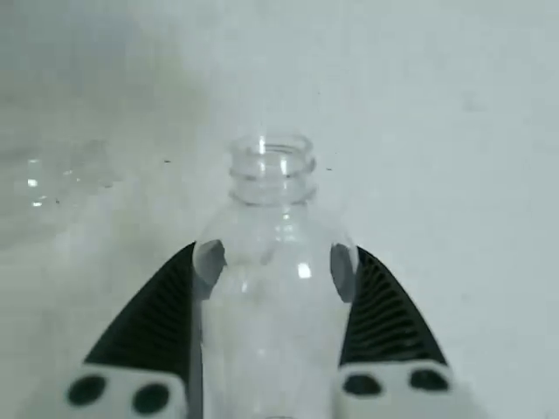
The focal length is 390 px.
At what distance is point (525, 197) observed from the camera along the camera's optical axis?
0.752ft

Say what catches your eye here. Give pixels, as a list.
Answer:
- uncapped bottle [272,179]

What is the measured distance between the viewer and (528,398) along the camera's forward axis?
271 mm

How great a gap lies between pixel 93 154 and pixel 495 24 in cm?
20.6

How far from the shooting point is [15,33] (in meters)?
0.166

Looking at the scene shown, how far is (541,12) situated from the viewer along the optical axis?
0.200 meters

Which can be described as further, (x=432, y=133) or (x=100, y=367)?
(x=432, y=133)

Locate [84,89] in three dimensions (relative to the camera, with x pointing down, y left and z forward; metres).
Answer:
(-0.054, 0.091, 0.176)

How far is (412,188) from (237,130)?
0.100 meters

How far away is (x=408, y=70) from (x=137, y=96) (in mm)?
131

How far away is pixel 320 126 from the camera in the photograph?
196 millimetres

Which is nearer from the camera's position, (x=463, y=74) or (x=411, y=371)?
(x=411, y=371)

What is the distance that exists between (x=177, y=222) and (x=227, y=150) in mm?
44

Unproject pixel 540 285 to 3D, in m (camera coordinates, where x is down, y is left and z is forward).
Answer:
(0.047, -0.158, 0.247)

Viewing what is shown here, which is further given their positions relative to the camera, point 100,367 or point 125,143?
point 125,143

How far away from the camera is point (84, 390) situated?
0.241 feet

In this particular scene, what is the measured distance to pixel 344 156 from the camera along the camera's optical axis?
0.203 metres

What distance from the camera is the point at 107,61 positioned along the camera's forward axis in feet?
0.576
